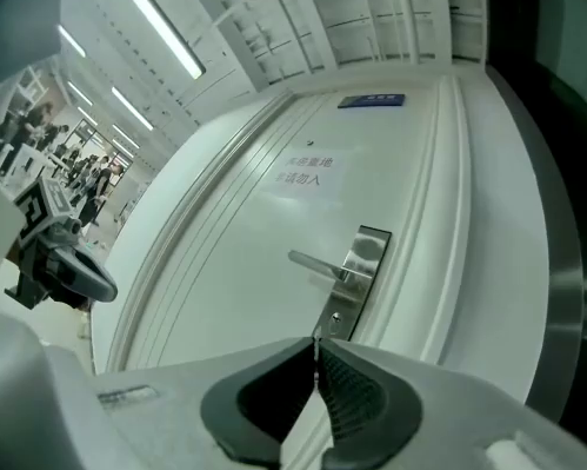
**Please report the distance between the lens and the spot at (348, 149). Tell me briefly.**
Estimated at 523 millimeters.

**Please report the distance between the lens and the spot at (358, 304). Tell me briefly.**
Estimated at 280 millimeters.

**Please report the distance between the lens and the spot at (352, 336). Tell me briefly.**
Estimated at 257 millimeters.

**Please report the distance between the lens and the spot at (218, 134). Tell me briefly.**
Estimated at 1245 millimeters.

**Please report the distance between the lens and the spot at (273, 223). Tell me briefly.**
Estimated at 504 millimeters.

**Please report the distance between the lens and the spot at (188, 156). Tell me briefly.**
Estimated at 1367 millimeters.

